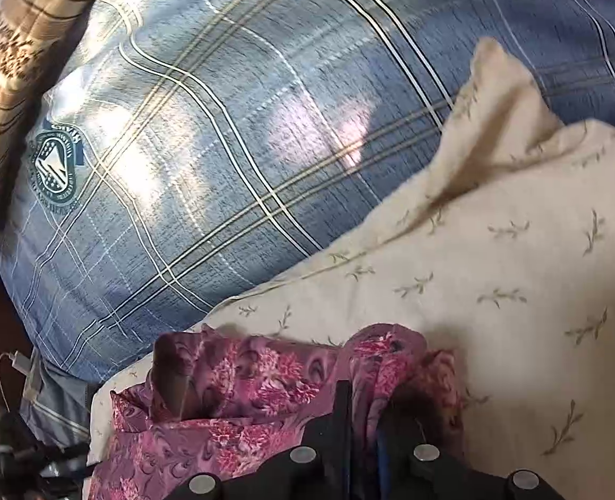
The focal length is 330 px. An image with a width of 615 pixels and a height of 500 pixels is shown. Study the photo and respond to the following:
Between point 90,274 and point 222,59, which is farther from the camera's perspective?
point 90,274

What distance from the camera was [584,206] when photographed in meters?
0.126

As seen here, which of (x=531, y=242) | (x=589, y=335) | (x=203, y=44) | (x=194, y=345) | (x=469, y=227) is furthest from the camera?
(x=194, y=345)

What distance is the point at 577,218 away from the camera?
0.128m

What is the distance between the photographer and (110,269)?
14.39 inches

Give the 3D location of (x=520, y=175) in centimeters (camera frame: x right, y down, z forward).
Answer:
(12.8, -5.2, 16.7)

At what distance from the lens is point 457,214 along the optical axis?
193mm

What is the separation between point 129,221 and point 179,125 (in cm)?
13.0

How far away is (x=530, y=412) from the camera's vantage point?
100mm

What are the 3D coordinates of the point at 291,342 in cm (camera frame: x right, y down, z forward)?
(-1.1, 6.0, 20.7)

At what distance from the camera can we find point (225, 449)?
16.4 centimetres

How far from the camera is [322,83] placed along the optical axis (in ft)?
0.702

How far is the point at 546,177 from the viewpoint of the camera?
0.497 ft

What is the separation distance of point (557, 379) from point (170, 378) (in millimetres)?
290

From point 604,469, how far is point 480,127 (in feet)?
0.604

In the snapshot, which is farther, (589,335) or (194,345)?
(194,345)

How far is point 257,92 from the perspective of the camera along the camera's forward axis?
233mm

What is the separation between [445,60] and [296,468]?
23.2cm

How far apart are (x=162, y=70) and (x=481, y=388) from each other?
0.321 metres

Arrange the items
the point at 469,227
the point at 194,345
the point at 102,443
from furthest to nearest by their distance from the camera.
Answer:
the point at 102,443
the point at 194,345
the point at 469,227

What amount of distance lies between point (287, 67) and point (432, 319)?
0.658 ft

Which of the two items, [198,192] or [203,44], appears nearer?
[203,44]

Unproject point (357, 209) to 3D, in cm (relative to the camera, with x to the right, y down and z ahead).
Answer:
(3.8, -3.2, 25.2)
